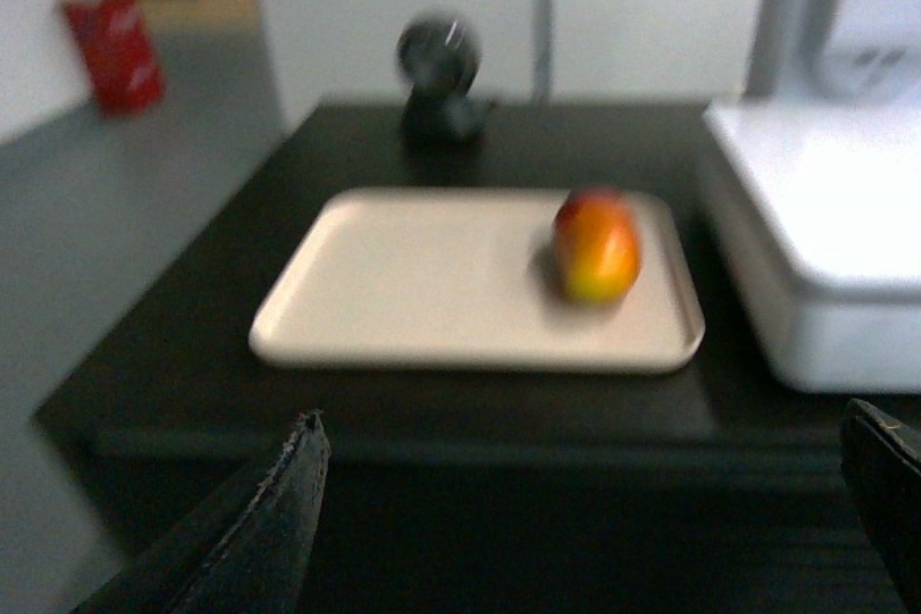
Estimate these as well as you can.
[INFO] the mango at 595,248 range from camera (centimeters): 43.8
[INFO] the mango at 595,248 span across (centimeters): 6.2
